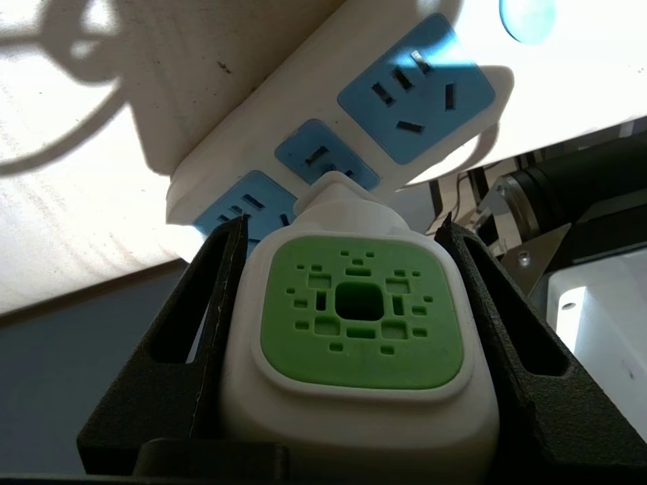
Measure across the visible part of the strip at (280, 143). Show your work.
True size ≈ 10.3 cm
Edge pixels: (166, 203), (439, 61)
Size in pixels = √((439 − 166)² + (203 − 61)²) = 308 px
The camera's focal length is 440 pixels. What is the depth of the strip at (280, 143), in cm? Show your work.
Depth = focal length × true size / size in pixels = 440 × 10.3 / 308 = 14.7 cm
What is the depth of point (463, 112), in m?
0.134
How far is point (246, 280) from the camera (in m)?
0.088
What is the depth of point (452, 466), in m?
0.067
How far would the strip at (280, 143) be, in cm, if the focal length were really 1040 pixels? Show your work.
Depth = focal length × true size / size in pixels = 1040 × 10.3 / 308 = 34.8 cm
